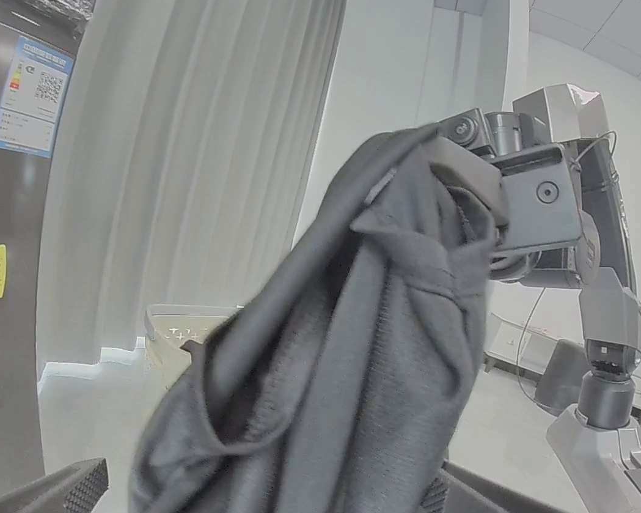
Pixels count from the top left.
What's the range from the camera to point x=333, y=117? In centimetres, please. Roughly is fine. Approximately 253 centimetres.
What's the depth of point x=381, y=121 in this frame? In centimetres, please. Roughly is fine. Approximately 251 centimetres.
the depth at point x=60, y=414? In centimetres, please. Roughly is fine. Approximately 57 centimetres.
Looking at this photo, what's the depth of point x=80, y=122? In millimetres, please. Approximately 687 millimetres.
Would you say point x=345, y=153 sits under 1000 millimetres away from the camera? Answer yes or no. No.
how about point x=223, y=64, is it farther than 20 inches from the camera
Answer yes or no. Yes.
